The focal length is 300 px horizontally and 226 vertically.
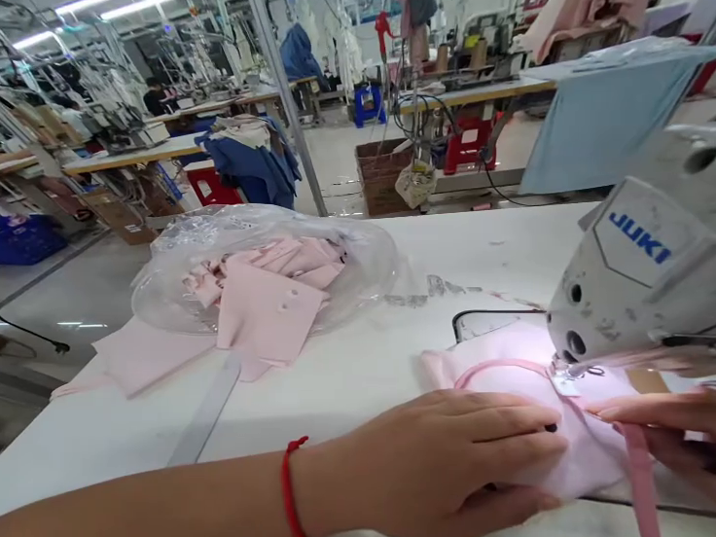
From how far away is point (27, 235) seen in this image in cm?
247.1

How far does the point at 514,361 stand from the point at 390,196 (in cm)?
175.5

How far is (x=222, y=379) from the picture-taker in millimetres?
264

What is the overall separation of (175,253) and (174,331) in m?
0.12

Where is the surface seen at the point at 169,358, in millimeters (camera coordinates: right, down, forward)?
(-196, 123, 287)

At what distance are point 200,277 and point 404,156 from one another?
163.9cm

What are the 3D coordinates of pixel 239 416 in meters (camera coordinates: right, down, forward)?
(-0.099, 0.165, 0.233)

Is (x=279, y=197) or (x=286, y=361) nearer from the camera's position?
(x=286, y=361)

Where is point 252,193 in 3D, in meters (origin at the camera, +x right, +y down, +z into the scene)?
(-0.596, -0.549, 1.697)

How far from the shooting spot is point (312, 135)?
3868 millimetres

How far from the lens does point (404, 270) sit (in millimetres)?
374

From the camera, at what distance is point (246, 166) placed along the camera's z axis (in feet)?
4.89

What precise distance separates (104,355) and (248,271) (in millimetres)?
203

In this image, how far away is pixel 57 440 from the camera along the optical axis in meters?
0.23

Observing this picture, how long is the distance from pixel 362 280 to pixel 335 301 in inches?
2.09

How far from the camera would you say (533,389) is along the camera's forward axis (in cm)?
23.5

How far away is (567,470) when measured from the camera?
0.19m

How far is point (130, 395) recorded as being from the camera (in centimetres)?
25.5

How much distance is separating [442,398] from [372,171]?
5.692ft
